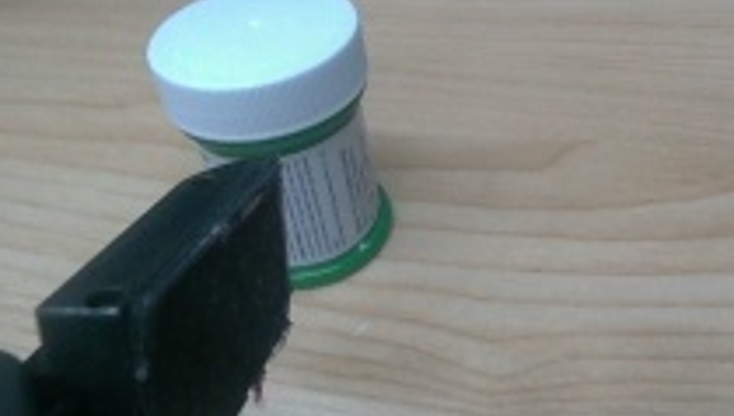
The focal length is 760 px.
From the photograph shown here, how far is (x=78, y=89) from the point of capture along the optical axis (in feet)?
0.818

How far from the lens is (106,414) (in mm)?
69

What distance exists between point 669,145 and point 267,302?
13.5cm

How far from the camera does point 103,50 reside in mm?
265

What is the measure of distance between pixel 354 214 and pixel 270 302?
0.074m

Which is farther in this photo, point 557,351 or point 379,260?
point 379,260

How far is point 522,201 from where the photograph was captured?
18.3 cm

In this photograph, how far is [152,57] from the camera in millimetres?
149

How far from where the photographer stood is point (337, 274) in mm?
171

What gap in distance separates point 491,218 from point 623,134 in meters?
0.047

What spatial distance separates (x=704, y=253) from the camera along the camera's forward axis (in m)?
0.161

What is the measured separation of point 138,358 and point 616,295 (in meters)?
0.115

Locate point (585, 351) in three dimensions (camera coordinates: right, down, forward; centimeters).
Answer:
(4.4, 2.9, 14.8)

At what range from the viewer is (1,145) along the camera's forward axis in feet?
0.763

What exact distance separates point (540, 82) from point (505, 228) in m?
0.061

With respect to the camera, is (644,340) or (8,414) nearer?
(8,414)

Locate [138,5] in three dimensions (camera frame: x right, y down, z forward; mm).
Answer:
(-81, -74, 288)

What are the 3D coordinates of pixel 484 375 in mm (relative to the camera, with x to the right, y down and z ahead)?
(23, 33, 149)

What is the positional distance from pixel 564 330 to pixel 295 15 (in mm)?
83

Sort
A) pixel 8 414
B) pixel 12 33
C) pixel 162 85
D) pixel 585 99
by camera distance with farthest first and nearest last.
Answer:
pixel 12 33
pixel 585 99
pixel 162 85
pixel 8 414

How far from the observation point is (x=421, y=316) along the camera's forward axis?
162 mm

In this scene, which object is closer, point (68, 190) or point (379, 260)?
point (379, 260)

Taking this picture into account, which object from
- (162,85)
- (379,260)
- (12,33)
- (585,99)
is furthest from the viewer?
(12,33)
